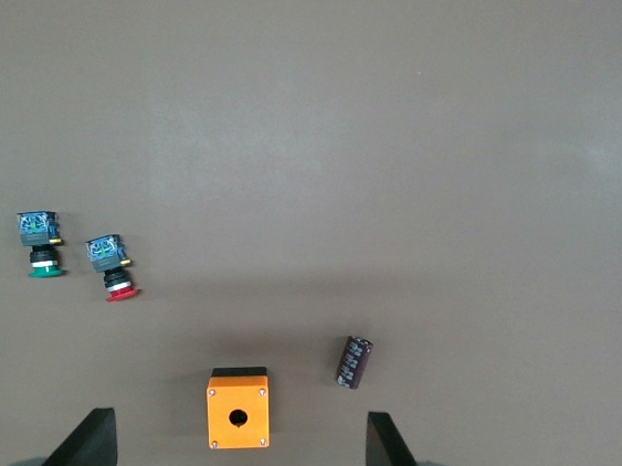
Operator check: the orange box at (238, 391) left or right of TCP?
left
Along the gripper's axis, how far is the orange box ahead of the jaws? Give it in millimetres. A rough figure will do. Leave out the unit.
326
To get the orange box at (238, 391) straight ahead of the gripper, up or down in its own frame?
down
